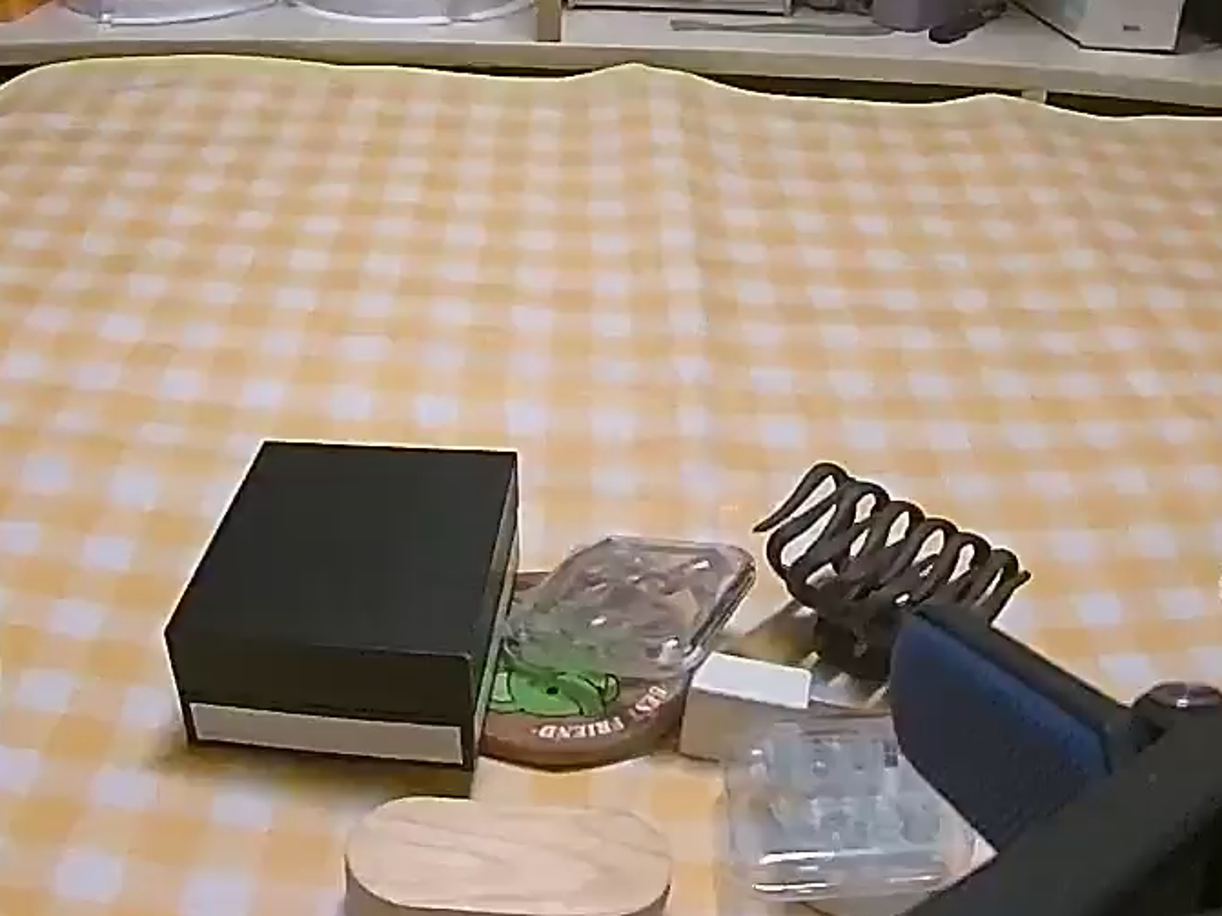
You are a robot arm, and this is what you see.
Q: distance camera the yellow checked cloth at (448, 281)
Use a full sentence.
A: In camera coordinates, the yellow checked cloth at (448, 281) has a depth of 70.0 cm.
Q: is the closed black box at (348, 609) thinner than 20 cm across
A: Yes.
